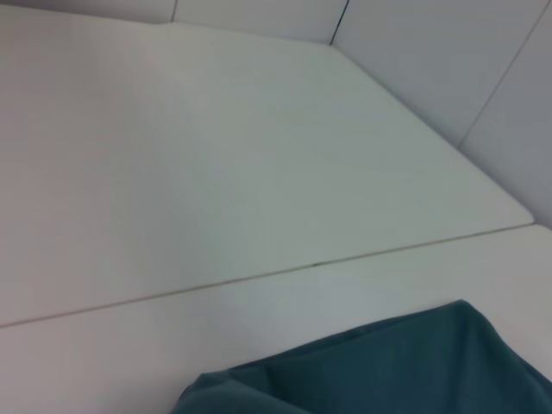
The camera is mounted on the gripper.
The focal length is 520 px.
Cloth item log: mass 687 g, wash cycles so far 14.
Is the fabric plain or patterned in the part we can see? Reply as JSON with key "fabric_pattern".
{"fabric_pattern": "plain"}
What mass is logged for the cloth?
687 g
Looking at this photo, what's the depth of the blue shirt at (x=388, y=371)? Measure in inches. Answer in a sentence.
The blue shirt at (x=388, y=371) sits 18.0 inches from the camera.
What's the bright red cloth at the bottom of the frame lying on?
The cloth is dark teal, not red, and it's lying on a white surface.
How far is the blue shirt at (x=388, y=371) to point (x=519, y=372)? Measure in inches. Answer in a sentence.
The direct distance between the blue shirt at (x=388, y=371) and point (x=519, y=372) works out to 5.7 inches.
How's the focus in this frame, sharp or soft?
It's a bit soft, with fine detail smoothed out.
